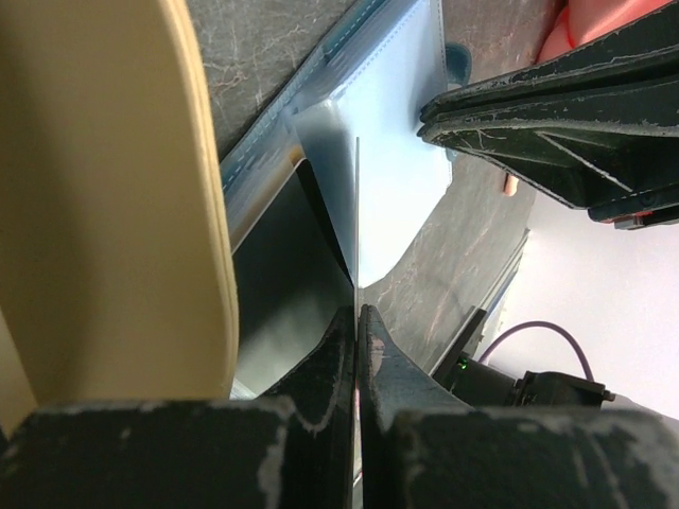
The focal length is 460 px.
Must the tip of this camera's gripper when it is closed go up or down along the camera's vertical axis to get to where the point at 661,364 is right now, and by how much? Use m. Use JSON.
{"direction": "down", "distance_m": 0.142}

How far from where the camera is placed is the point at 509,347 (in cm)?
77.5

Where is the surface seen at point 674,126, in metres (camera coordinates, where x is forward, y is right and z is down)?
(0.125, 0.095, -0.036)

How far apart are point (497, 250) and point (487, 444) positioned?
48.4cm

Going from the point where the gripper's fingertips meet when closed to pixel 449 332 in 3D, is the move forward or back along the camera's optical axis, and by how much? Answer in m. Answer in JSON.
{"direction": "forward", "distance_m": 0.275}

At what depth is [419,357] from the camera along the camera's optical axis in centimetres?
35.9

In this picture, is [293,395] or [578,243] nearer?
[293,395]

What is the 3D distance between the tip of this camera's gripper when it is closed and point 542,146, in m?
0.091

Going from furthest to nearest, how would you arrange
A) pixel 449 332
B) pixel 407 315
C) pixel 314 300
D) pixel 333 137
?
pixel 449 332 > pixel 407 315 > pixel 314 300 > pixel 333 137

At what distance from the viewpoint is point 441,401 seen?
0.073 metres

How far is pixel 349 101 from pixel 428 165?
0.069 meters

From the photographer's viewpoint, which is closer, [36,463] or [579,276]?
[36,463]

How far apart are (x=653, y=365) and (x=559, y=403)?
37.4 cm

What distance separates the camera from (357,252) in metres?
0.155

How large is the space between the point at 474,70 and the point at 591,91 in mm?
108

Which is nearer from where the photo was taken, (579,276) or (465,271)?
(465,271)

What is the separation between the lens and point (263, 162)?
0.114 metres

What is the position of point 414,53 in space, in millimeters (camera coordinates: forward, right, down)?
(142, 23, -63)

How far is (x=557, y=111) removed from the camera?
13.9 cm

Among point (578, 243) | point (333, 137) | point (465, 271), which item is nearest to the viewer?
point (333, 137)

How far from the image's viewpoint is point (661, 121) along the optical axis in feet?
0.414

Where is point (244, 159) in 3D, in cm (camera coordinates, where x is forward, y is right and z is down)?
(11.6, -2.4, -2.4)

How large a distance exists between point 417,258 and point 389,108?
0.449 ft

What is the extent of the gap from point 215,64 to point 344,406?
2.99 inches

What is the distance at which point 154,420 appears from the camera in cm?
3.4

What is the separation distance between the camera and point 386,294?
24.4 cm

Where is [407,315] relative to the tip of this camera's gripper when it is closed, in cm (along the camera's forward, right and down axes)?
(14.3, 3.8, 2.0)
